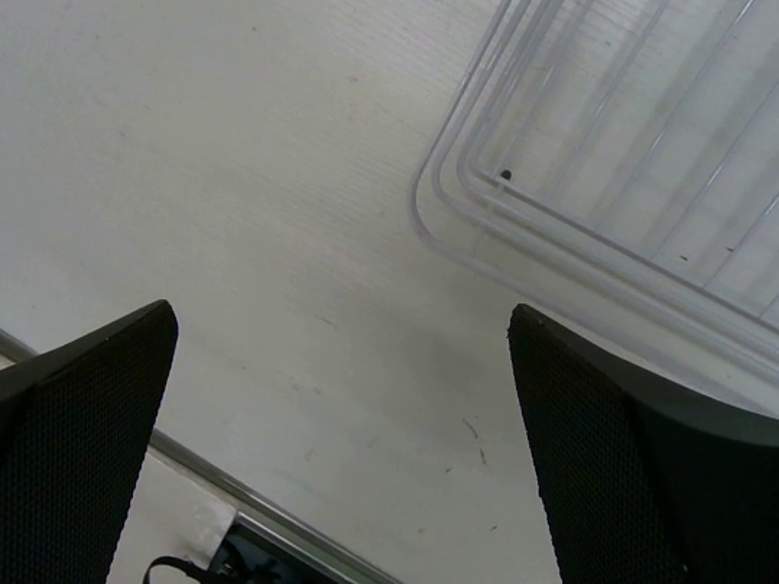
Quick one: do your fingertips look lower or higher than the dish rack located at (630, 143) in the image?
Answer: The fingertips are lower in the image.
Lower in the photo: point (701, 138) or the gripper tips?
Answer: The gripper tips are lower in the photo.
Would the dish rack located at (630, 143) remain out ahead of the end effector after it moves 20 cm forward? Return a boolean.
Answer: false
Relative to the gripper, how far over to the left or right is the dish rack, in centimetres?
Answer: To line the gripper up with the dish rack, it needs to move 14.2 cm to the right.
